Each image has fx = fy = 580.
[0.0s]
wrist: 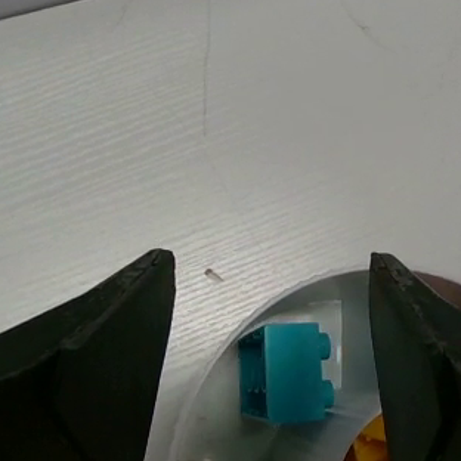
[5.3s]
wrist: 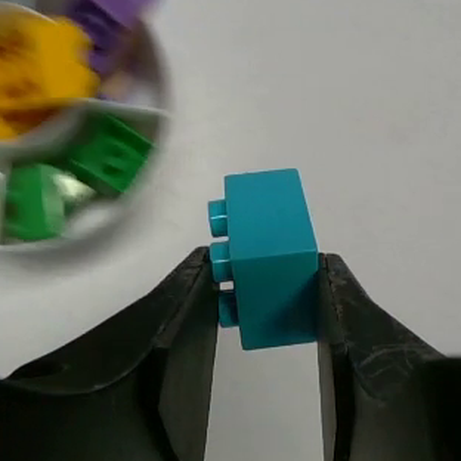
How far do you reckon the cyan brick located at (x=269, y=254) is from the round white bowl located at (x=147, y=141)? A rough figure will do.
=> 181 mm
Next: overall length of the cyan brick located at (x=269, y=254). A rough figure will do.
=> 45 mm
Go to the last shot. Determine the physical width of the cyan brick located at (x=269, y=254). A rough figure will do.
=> 24 mm
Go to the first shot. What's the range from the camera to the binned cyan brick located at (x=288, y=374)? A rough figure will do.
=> 187 mm
